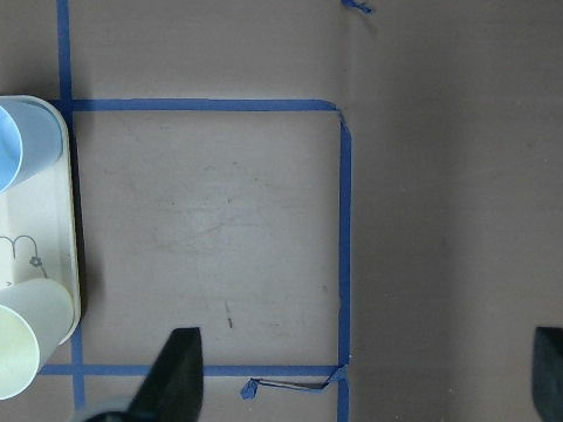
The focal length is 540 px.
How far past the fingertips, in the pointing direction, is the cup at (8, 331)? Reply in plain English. About 297 millimeters along the axis.
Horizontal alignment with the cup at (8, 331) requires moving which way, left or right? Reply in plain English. That's left.
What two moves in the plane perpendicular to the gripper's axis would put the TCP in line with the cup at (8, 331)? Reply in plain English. You'd move 296 millimeters to the left and 142 millimeters down.
